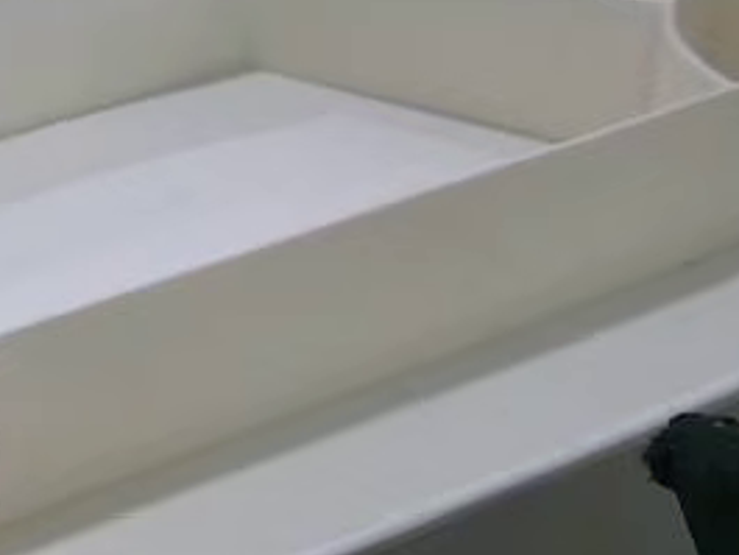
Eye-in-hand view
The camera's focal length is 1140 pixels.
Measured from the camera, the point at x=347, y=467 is 16.5 centimetres away.
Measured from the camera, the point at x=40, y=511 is 15.9 centimetres away.
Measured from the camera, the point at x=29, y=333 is 14.4 centimetres away.
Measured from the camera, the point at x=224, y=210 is 22.4 centimetres away.
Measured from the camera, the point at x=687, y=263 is 19.5 centimetres away.
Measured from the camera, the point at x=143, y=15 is 24.9 centimetres away.
